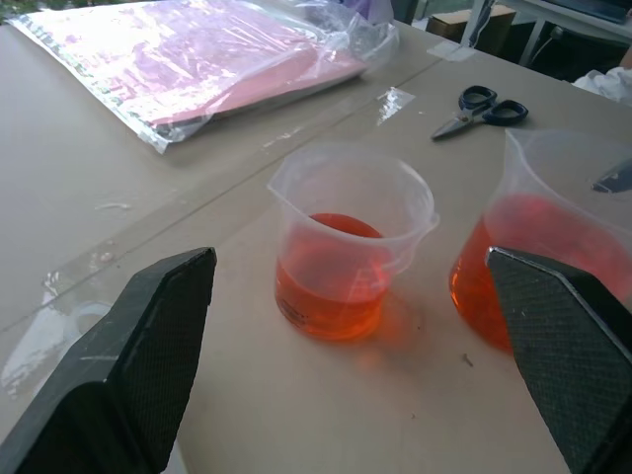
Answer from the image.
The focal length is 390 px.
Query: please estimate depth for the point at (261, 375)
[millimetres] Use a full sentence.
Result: Along the camera's viewing axis, the point at (261, 375) is 196 mm out.
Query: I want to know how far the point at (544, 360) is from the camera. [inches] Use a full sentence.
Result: In camera coordinates, the point at (544, 360) has a depth of 3.1 in.
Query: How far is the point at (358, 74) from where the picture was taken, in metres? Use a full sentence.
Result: Measured from the camera, the point at (358, 74) is 0.469 m away.
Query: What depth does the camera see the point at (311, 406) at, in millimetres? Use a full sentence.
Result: The point at (311, 406) sits 188 mm from the camera.
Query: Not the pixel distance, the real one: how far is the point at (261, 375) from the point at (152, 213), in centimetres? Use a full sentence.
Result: Taking depth into account, the point at (261, 375) and the point at (152, 213) are 14.2 cm apart.
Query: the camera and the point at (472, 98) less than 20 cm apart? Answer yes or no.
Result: no
